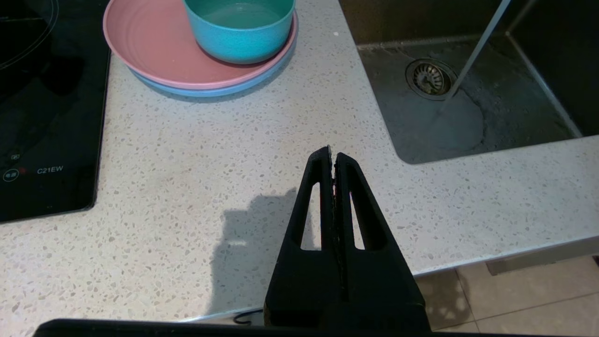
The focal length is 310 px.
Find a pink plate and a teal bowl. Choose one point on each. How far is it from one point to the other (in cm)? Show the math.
Pink plate: at (148, 35), depth ≈ 34.0 cm
Teal bowl: at (244, 40), depth ≈ 29.6 cm
Offset across the image ≈ 11.8 cm
Depth offset = 34.0 - 29.6 = 4.4 cm
Total distance = √(offset across the image² + depth offset²) = √(11.8² + 4.4²) = 12.6 cm
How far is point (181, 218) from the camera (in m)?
0.274
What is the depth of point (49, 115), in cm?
30.6
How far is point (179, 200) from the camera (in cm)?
28.1
